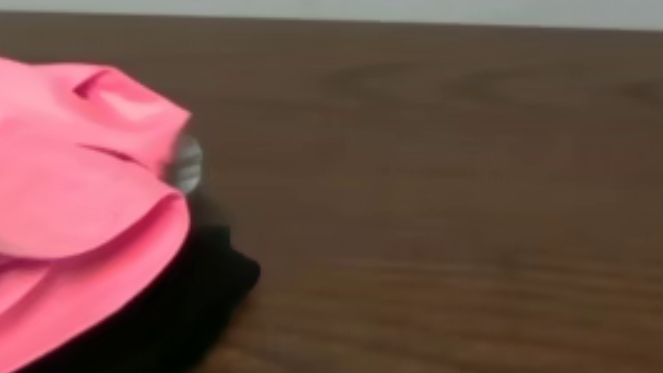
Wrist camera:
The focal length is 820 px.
Relative to the camera, point (303, 351) sits at a depth of 33.8 cm.
The distance between the lens and point (619, 168) is 44.7 cm.
Along the camera's viewing axis, point (384, 296) is 36.4 cm out.
In terms of distance to the camera, between point (454, 324) and point (251, 88) the larger belongs to point (251, 88).
Going straight from point (619, 168) to point (316, 1) covers 27.3 cm.
Point (78, 234) lies at roughly 25.1 cm from the camera.
